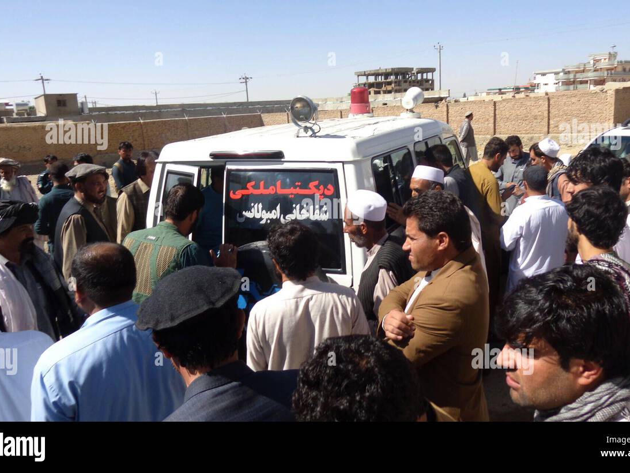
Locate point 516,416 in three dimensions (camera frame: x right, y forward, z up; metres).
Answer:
(1.51, 3.77, -1.35)

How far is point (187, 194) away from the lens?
3.37 meters

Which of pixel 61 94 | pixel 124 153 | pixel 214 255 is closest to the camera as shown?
pixel 214 255

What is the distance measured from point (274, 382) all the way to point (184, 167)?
2.61 meters

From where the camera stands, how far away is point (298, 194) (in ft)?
11.0

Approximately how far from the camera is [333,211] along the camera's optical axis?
3.27 metres

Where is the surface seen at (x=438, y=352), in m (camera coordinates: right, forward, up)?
(0.52, 2.14, -0.49)

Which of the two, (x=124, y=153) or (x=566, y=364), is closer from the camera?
(x=566, y=364)

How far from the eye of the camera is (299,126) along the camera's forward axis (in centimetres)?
385

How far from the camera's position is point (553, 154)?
5.75 m

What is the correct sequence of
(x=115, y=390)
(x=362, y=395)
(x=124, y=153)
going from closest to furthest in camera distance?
1. (x=362, y=395)
2. (x=115, y=390)
3. (x=124, y=153)

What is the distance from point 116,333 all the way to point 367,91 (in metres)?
5.35

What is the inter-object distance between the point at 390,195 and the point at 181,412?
2.66m

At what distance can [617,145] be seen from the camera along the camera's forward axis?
6644 mm

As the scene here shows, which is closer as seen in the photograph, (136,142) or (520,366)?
(520,366)

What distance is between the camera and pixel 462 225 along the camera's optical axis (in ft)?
7.68

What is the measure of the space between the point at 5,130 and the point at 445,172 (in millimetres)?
25381

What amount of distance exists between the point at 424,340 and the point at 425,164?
9.81ft

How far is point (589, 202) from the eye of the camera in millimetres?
2502

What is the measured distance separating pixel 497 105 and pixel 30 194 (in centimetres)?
2429

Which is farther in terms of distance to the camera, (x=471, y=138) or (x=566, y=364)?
(x=471, y=138)

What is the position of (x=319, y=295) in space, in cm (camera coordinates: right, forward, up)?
(2, 247, -29)

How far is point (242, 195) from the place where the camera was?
3545 mm
